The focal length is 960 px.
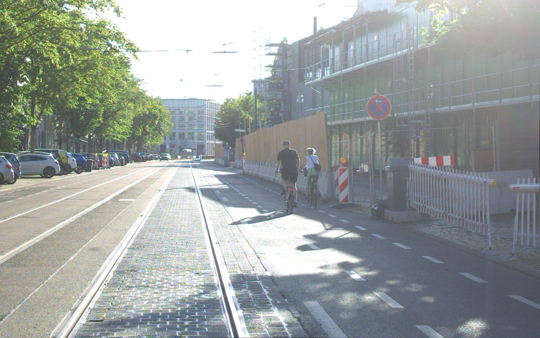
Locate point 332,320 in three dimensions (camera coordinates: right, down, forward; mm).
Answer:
(606, 1445, 9063)

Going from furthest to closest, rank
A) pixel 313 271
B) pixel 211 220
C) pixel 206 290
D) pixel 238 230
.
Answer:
pixel 211 220 > pixel 238 230 > pixel 313 271 > pixel 206 290

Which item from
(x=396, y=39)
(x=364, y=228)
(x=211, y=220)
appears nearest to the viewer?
(x=364, y=228)

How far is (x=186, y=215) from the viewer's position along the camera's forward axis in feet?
74.7

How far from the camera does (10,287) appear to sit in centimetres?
1079

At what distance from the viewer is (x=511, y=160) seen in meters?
25.7

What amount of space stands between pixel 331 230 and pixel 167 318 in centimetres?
1097

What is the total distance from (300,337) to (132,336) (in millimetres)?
1423

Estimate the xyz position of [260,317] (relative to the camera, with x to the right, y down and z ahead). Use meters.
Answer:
(-0.07, 1.42, 9.10)

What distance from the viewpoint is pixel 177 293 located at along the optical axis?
10509mm

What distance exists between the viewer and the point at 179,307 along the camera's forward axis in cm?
967

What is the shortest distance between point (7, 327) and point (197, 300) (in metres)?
2.32

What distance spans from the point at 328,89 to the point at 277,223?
44805mm

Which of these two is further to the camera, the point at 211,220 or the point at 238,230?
the point at 211,220

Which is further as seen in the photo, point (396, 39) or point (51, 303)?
point (396, 39)

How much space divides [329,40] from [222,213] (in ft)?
123

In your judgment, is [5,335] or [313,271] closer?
[5,335]

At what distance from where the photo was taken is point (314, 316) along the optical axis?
30.2 ft

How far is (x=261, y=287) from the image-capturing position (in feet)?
35.9

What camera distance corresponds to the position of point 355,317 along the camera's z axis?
9201 mm

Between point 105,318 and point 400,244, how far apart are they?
27.9 ft

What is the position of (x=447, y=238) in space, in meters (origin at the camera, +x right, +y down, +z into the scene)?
(3.33, 1.35, 17.91)

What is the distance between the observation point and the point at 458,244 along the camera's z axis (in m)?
16.7
